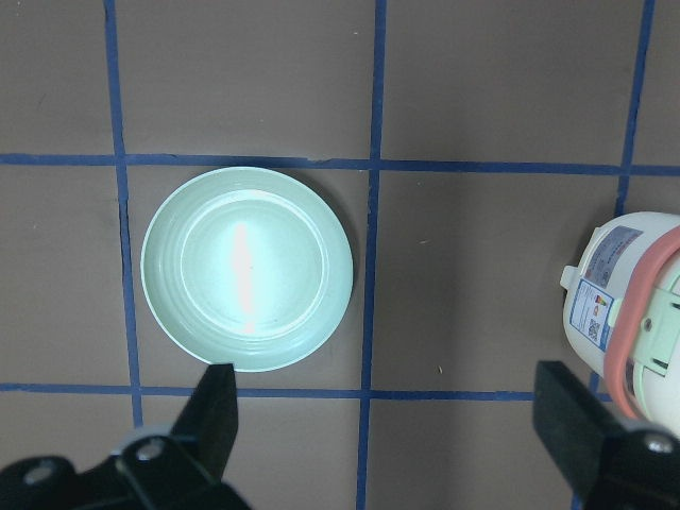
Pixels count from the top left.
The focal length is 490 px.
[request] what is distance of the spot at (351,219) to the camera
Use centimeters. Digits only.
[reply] 48.0
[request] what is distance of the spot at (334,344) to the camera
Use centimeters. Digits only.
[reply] 49.8
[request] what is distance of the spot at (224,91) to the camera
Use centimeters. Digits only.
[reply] 46.2
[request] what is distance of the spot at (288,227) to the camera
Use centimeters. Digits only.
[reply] 47.6
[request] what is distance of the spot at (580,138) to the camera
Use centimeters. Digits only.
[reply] 47.2
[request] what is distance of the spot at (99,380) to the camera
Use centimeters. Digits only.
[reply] 50.1
